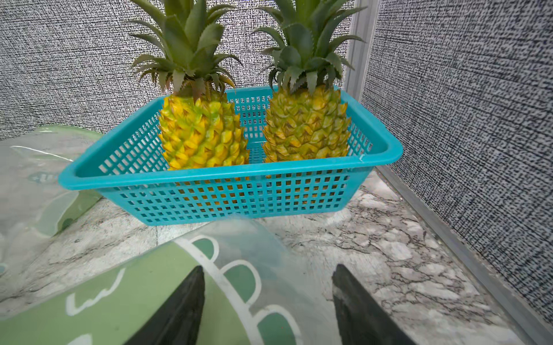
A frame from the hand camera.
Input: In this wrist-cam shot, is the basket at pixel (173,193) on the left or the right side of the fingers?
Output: The basket? left.
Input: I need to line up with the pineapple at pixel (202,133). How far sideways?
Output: From here, 76 millimeters to the left.
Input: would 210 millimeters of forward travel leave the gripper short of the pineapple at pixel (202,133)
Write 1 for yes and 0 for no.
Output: 0
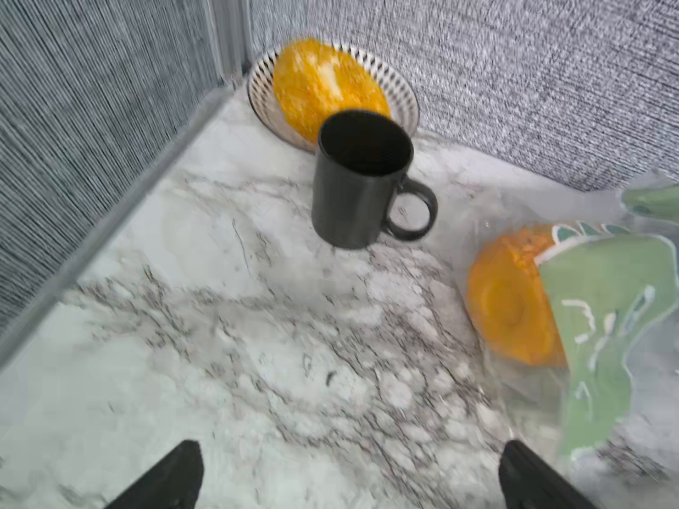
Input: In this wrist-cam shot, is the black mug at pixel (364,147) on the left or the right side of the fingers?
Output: The black mug? right.
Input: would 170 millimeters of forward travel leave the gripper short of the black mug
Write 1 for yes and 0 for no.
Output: 1
